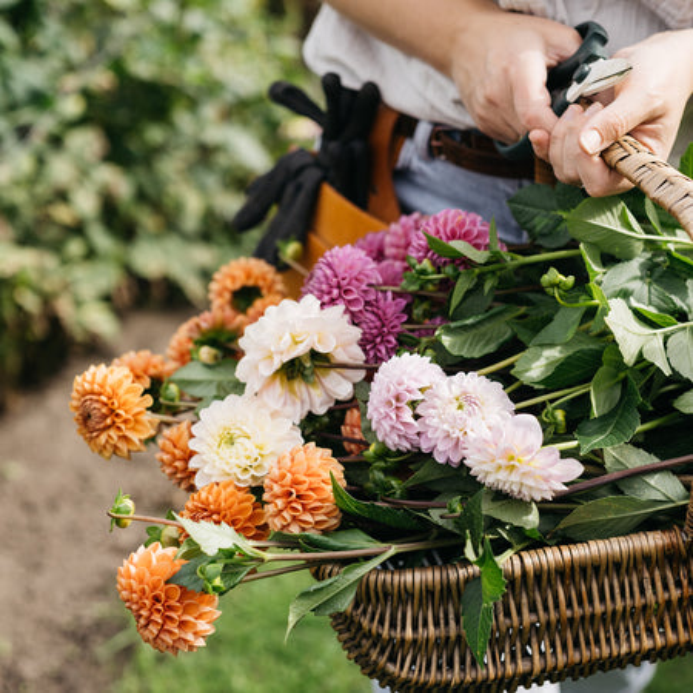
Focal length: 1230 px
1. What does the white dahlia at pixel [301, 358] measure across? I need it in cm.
9.8 centimeters
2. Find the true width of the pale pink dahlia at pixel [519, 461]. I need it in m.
0.080 meters
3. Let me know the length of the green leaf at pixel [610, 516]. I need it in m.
0.096 meters
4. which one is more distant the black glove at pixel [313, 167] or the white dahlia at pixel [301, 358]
the black glove
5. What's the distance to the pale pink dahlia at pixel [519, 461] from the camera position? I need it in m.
0.858 meters
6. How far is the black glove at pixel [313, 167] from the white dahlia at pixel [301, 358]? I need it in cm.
32.8 centimeters
